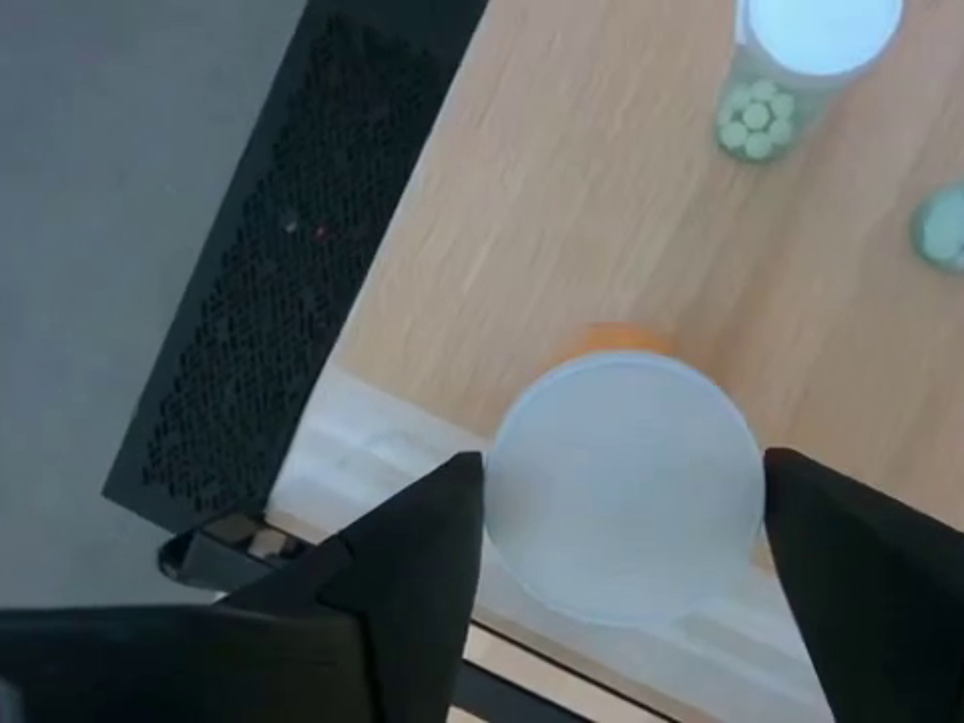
[request] The gripper tips — how far from the wide orange bottle seen at x=615, y=483? Reply in plain English.
[reply] The gap between the jaw tips and the wide orange bottle seen at x=615, y=483 is about 0.6 centimetres.
